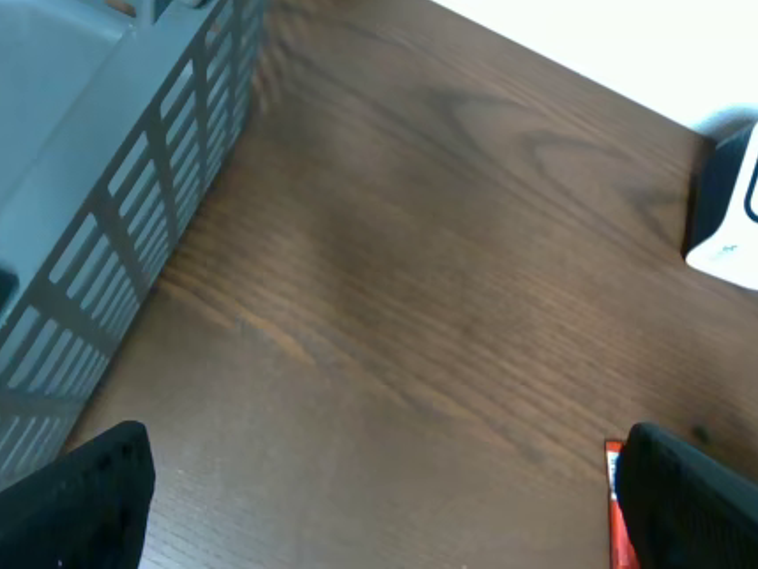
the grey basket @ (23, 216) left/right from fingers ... 9.8 cm left
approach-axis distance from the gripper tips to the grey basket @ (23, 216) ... 7.5 cm
